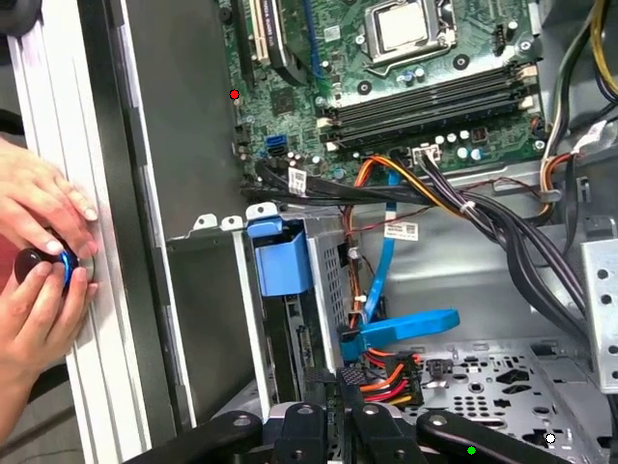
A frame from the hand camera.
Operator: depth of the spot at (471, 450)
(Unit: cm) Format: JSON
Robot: {"result_cm": 10}
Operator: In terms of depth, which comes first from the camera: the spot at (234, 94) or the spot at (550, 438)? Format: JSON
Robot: {"result": "spot at (550, 438)"}
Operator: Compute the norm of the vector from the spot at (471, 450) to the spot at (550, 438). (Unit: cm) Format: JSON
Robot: {"result_cm": 14}
